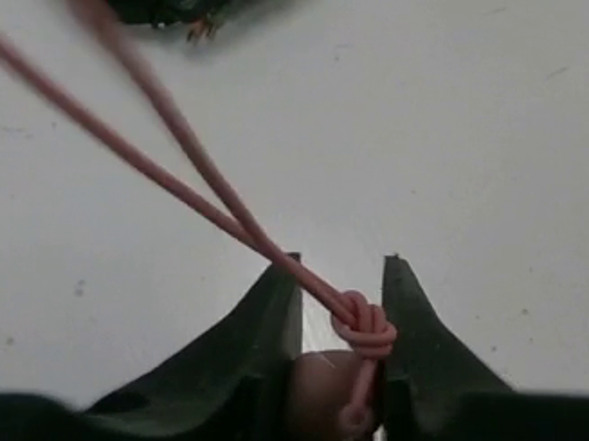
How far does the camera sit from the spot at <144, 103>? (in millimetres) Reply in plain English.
Maybe 439 millimeters.
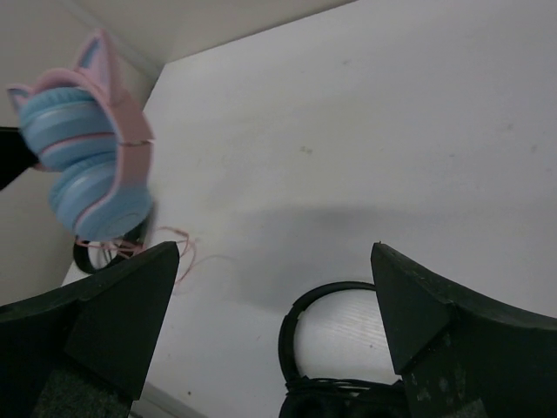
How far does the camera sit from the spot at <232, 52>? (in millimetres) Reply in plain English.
Maybe 762 millimeters.
